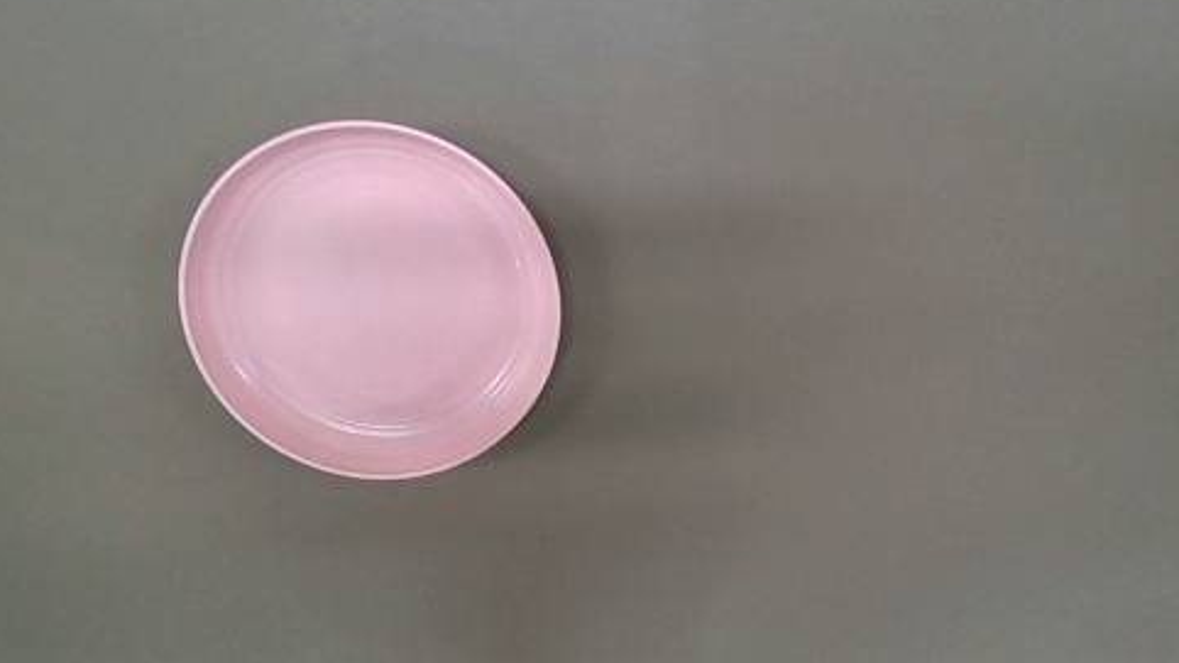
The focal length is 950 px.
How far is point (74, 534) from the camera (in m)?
0.557
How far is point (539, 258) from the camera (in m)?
0.498
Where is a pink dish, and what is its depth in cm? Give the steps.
Location: (373, 292)
Edge pixels: (179, 300), (558, 300)
Size in pixels = 558 - 179 = 379 px
True size ≈ 19.7 cm
Depth = focal length × true size / size in pixels = 950 × 19.7 / 379 = 49.4 cm
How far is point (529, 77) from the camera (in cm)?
48.0
